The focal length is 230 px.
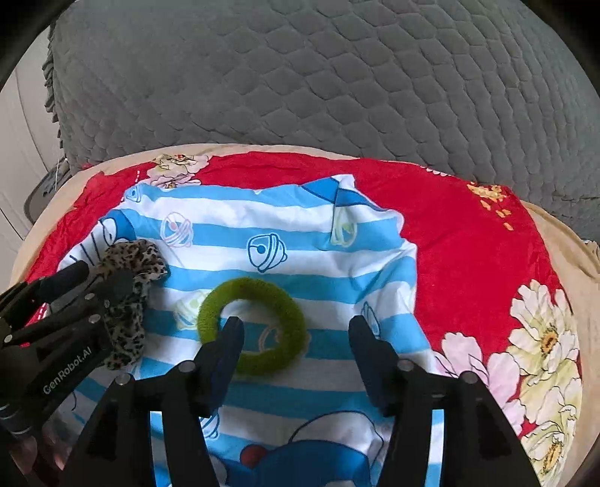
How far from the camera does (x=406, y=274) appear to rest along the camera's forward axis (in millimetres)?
136

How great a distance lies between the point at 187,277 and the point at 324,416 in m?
0.164

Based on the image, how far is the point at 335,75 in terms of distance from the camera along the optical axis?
0.267 m

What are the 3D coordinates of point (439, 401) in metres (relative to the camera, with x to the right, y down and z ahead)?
(0.053, 0.052, 0.062)

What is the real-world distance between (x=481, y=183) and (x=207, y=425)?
0.570 metres

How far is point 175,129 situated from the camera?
34.4 centimetres

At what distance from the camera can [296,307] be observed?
16.1 cm

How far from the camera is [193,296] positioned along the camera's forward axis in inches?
7.17

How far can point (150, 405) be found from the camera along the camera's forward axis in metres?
0.061

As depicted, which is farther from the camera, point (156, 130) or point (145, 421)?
point (156, 130)

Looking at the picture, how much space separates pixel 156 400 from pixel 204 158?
33.7cm

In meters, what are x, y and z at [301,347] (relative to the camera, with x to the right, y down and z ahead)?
(0.002, 0.060, 0.154)

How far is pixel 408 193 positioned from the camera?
0.824 feet

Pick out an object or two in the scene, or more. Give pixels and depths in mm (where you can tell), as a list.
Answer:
- green hair ring [251,326]
- red blanket [469,244]: 203 mm
- grey quilted backrest [338,75]: 267 mm
- striped cloth [300,225]: 185 mm

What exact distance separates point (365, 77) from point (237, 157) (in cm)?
23.7

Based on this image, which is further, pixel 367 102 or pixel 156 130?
pixel 156 130

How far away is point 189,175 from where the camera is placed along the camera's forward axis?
0.291 m

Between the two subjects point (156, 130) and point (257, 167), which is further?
point (156, 130)
